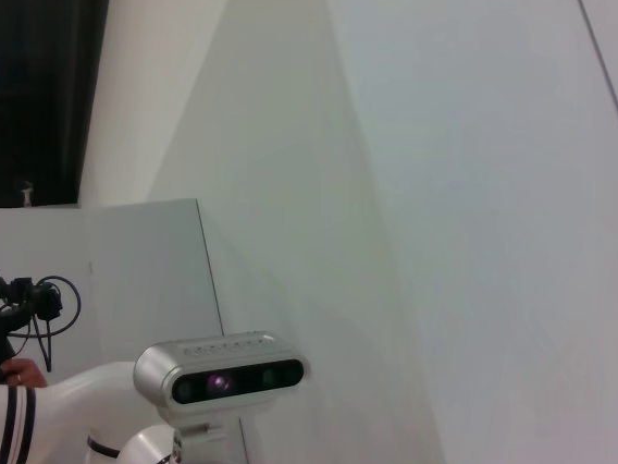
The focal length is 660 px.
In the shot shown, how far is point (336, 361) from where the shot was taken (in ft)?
3.942

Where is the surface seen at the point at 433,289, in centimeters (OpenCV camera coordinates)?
(15.5, 7.1, 81.8)

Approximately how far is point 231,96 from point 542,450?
1.074m

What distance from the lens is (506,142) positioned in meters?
0.663

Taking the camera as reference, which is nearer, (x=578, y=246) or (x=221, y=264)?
(x=578, y=246)

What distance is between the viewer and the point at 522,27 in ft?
2.046

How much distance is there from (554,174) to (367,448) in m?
0.682

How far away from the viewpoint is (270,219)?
4.591 feet

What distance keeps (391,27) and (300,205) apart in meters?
0.493

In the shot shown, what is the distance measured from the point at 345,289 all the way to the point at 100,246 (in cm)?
90.3

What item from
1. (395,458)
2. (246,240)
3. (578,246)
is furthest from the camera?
(246,240)

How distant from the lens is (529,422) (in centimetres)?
71.1

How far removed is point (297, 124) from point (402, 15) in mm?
446

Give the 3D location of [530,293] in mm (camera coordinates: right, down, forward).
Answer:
(224, 62, 668)

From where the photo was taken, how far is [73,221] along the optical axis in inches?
69.99

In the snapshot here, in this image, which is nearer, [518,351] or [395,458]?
[518,351]

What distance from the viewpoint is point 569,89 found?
1.919ft

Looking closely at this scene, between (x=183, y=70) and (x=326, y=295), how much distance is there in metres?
0.951

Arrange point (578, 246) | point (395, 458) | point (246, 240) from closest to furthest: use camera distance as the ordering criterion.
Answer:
point (578, 246) < point (395, 458) < point (246, 240)

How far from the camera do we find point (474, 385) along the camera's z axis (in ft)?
2.576

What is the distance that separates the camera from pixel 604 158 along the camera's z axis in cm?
56.2

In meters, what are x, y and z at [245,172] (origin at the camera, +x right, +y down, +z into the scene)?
(-0.145, -0.135, 1.499)

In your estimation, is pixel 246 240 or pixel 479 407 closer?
pixel 479 407
